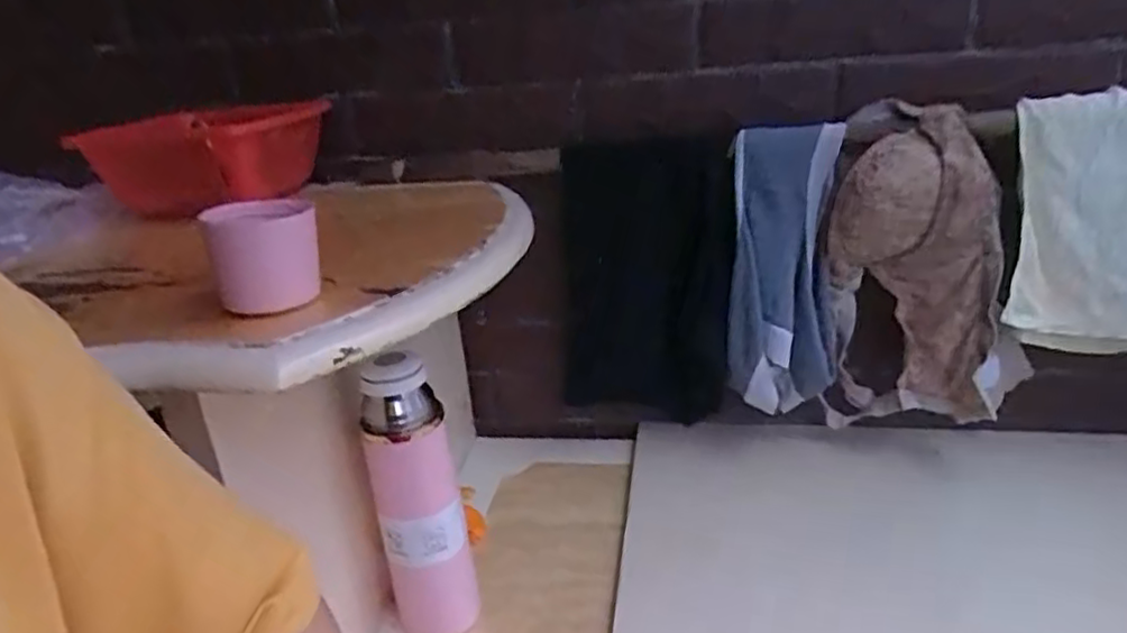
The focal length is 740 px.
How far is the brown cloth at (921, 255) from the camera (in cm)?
71.6
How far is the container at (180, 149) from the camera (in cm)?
66.6
